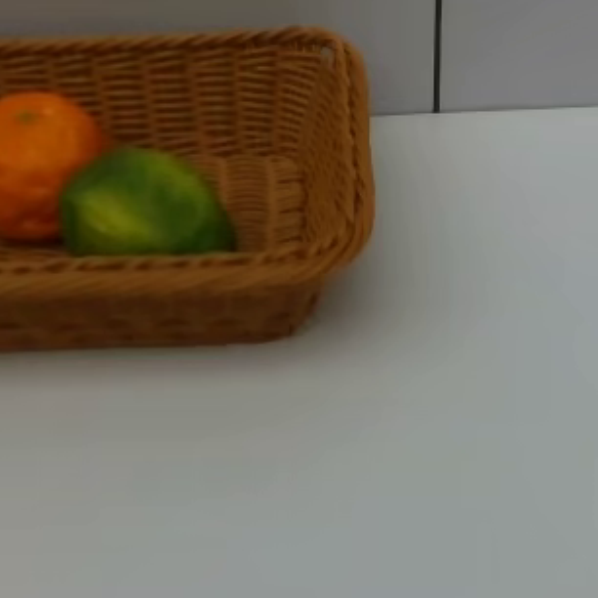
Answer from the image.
When the green round fruit at x=141, y=200 is moved to the tan basket at x=266, y=108, is the motion up or down in the image?
Up

Getting the tangerine to the tan basket at x=266, y=108 means moving it which way on screen, right or left?
Right

hey, in this photo is the green round fruit at x=141, y=200 on the left or right side of the tan basket at x=266, y=108?
Left

Is the green round fruit at x=141, y=200 under 20cm across? (Y/N)
Y

